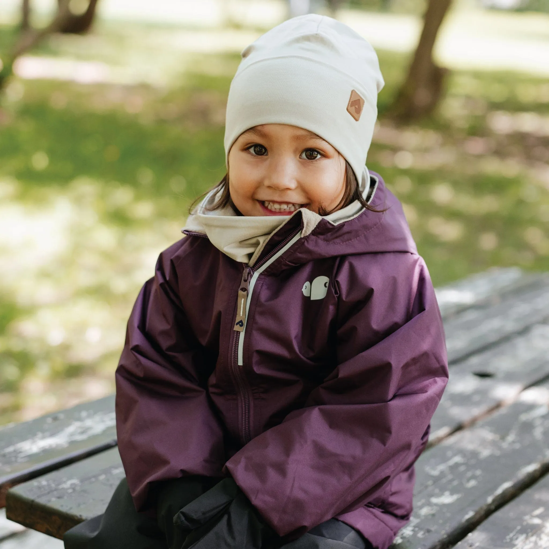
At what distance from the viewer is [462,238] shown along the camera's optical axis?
638cm

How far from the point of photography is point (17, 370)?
3740 mm

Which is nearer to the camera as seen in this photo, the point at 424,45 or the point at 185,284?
the point at 185,284

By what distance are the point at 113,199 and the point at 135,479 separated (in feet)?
15.1

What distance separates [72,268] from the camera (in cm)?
484

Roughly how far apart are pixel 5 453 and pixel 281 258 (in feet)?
3.31

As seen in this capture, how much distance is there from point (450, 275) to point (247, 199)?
12.8 ft

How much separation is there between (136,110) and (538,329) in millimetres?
6869

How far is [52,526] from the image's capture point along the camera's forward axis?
2.00 metres

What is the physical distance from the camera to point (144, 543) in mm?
1797

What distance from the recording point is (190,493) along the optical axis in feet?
5.77

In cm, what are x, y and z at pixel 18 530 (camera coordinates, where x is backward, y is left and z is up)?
(-260, 82, -82)

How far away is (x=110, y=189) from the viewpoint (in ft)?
21.0

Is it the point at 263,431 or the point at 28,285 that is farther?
the point at 28,285

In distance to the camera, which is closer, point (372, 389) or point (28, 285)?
point (372, 389)

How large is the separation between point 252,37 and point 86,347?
15369 millimetres

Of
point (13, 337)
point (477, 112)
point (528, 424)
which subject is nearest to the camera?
point (528, 424)

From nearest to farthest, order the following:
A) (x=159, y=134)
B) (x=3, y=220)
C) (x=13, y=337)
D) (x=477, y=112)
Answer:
(x=13, y=337) < (x=3, y=220) < (x=159, y=134) < (x=477, y=112)

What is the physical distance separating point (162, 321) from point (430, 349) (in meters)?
0.63

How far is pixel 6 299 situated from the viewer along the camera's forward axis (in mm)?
4375

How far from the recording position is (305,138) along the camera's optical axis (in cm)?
182

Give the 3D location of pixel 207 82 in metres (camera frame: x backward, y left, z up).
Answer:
(-11.73, 0.97, 2.78)

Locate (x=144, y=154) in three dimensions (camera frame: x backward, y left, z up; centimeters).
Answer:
(-761, 122, 112)
